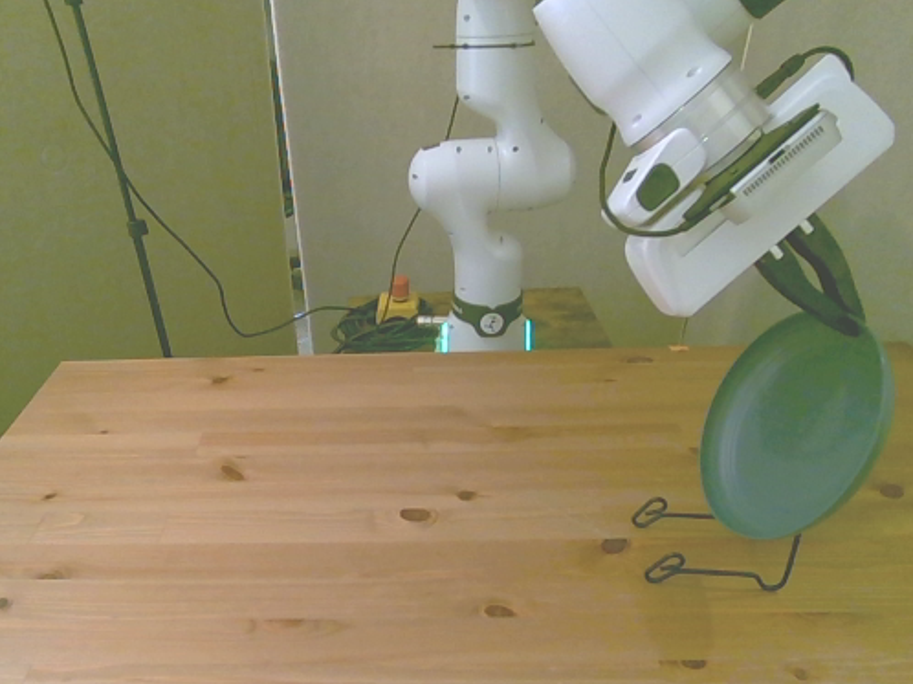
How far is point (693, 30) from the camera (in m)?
0.48
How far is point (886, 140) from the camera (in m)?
0.51
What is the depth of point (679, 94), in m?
0.49
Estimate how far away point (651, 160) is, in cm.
51.3
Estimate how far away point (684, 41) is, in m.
0.48
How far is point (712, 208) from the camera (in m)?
0.53
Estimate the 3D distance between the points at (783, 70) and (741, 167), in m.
0.08
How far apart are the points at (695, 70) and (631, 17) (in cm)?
5.6
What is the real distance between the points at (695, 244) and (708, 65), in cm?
12.0
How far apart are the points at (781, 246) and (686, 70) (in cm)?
15.0
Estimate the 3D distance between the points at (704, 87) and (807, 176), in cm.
10.4
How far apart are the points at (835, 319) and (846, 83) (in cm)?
16.7
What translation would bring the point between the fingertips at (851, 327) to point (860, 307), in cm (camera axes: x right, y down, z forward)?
-0.2, -1.4, -1.4
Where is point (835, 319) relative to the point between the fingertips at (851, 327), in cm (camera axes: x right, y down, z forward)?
-2.0, -0.4, -1.2
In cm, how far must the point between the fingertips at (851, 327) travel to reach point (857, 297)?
2.6
